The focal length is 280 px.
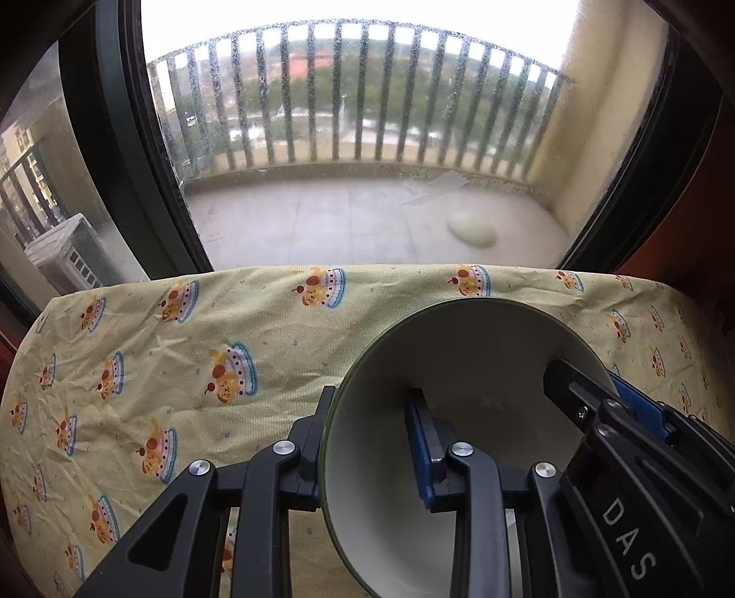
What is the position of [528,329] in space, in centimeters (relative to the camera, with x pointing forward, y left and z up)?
(10.9, -6.9, -0.3)

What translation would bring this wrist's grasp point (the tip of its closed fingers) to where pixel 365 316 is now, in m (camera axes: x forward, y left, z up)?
(0.061, 0.003, 0.038)

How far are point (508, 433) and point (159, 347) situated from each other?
0.229m

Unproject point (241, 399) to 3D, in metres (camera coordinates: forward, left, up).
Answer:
(0.155, 0.078, -0.047)

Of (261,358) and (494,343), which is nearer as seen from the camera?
(494,343)

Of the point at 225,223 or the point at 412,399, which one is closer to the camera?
the point at 412,399

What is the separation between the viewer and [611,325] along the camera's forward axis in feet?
0.682

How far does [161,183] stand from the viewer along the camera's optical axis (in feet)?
0.893

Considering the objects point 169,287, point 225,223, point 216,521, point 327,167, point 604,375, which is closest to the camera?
point 216,521

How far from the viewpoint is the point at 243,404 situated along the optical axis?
15.4 cm

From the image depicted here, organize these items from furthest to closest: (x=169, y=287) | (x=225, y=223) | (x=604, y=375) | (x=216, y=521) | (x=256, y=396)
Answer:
1. (x=225, y=223)
2. (x=169, y=287)
3. (x=256, y=396)
4. (x=604, y=375)
5. (x=216, y=521)

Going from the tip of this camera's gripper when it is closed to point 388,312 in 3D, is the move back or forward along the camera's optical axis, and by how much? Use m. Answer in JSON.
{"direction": "forward", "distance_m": 0.065}

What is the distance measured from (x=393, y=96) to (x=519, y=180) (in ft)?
0.739

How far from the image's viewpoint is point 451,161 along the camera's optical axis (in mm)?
327

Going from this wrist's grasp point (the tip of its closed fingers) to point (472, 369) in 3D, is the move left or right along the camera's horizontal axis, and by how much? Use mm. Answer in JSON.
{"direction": "right", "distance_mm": 45}

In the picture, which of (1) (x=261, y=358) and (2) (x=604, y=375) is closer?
(2) (x=604, y=375)

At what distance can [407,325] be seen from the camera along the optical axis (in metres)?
0.103

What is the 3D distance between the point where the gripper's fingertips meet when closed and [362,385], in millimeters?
39

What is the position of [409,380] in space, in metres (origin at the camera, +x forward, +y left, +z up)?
(0.108, -0.015, -0.023)

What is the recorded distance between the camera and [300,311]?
0.190 m

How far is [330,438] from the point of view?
78mm

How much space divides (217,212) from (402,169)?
0.918 ft

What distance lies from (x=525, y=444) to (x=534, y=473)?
0.191 feet

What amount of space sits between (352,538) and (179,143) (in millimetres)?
429

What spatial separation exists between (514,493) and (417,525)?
0.052 metres

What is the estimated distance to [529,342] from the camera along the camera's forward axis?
0.110 metres

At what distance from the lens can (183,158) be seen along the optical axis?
0.273 metres
